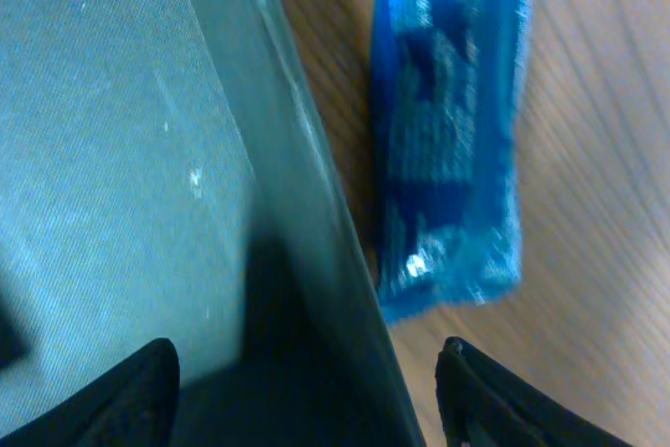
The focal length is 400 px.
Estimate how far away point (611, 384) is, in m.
0.201
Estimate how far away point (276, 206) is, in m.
0.139
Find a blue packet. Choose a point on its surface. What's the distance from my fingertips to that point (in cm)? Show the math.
Where the fingertips would meet: pixel (301, 369), depth ≈ 9.5 cm
Blue packet: pixel (448, 162), depth ≈ 12.2 cm
Ahead = object depth − fingertip depth = 12.2 − 9.5 = 2.7 cm
Right of the fingertips ≈ 4.4 cm
Down from the fingertips ≈ -5.3 cm
Straight-line distance = √(ahead² + right² + down²) = √(2.7² + 4.4² + (-5.3)²) = 7.4 cm
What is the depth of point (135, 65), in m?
0.123
